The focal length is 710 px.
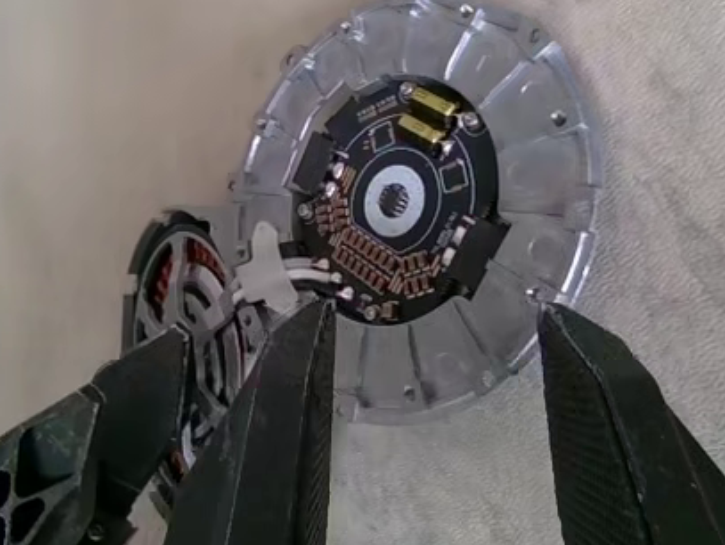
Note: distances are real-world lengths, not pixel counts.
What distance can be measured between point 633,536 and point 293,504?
32mm

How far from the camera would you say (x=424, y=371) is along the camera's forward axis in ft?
0.47

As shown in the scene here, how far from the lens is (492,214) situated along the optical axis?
0.456ft

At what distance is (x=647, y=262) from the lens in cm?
12.3

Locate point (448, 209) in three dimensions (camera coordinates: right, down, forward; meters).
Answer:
(0.018, -0.013, 0.146)

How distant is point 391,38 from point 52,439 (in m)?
0.11

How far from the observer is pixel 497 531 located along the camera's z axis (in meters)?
0.15

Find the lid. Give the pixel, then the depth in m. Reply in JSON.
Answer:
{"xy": [506, 148], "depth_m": 0.135}

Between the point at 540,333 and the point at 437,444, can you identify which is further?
the point at 437,444

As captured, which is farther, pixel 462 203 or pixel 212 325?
pixel 212 325

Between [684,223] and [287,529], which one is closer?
[287,529]

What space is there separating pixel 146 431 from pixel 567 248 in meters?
0.11

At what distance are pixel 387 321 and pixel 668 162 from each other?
2.55 inches

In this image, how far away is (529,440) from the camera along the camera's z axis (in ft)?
0.47

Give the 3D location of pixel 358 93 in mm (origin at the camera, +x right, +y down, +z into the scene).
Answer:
(-1, -42, 160)

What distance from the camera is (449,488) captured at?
0.526ft

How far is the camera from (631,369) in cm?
8.4

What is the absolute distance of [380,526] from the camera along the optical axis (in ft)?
0.59
